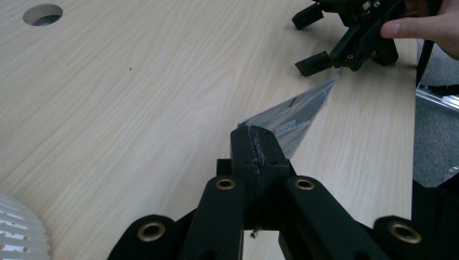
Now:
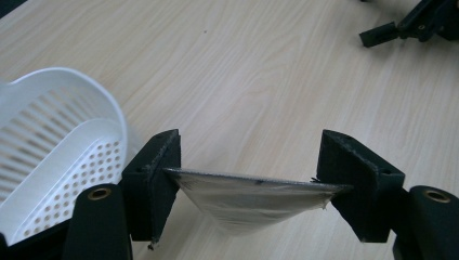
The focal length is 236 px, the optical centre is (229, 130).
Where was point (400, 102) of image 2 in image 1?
[341, 133]
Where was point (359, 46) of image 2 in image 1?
[298, 75]
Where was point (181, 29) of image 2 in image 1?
[102, 68]
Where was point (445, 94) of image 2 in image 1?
[385, 121]
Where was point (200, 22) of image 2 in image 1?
[125, 58]
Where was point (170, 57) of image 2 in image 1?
[87, 101]
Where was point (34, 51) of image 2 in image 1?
out of view
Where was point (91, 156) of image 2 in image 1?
out of view
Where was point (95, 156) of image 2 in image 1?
out of view
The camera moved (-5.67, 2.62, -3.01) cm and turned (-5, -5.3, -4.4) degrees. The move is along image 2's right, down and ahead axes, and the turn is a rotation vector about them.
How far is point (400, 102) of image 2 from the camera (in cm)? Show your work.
In image 1: (341, 133)
Lens distortion: small
With the camera's turn undone = (341, 133) rotated by (5, 5.3, 4.4) degrees = (369, 122)
Shift in x = 369 - 400 = -31 px
Pixels from centre = 369 - 229 = 140 px
Depth = (focal length · move right - pixels from centre · move ahead) / shift = (236 · (-5.67) - 140 · (-3.01)) / (-31) = (-1338.12 - (-421.4)) / (-31) = -916.72 / (-31) = 29.6 cm
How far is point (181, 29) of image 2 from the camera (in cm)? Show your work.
In image 1: (102, 68)
Lens distortion: small
With the camera's turn undone = (102, 68) rotated by (5, 5.3, 4.4) degrees = (132, 40)
Shift in x = 132 - 181 = -49 px
Pixels from centre = 132 - 229 = -97 px
Depth = (focal length · move right - pixels from centre · move ahead) / shift = (236 · (-5.67) - (-97) · (-3.01)) / (-49) = (-1338.12 - 291.97) / (-49) = -1630.09 / (-49) = 33.3 cm
